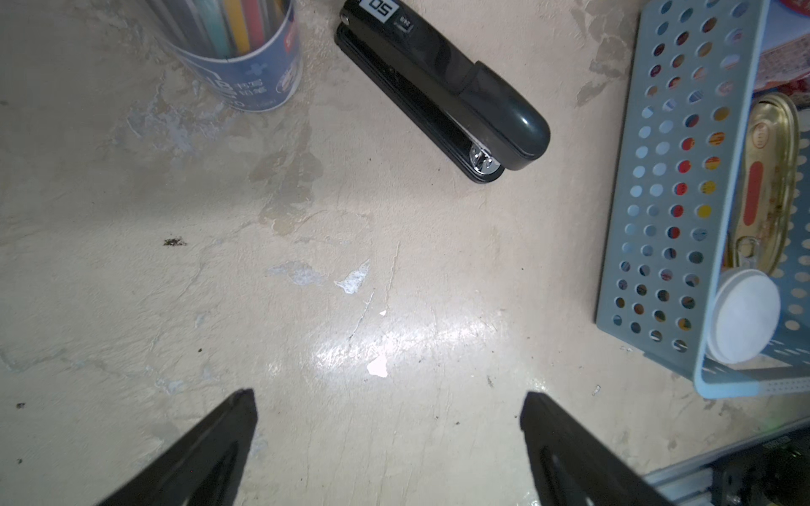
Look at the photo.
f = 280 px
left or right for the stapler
right
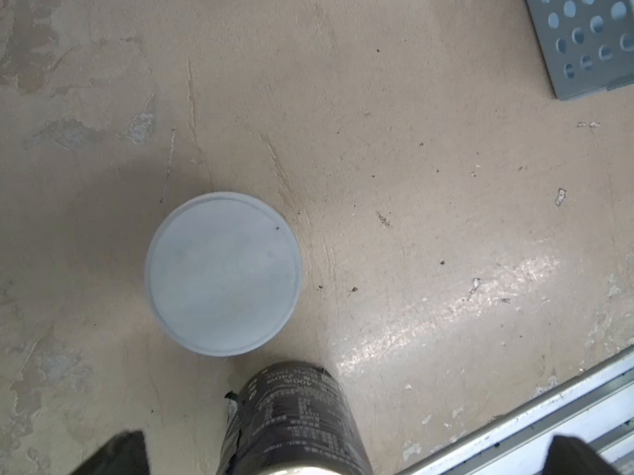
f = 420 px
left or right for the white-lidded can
left
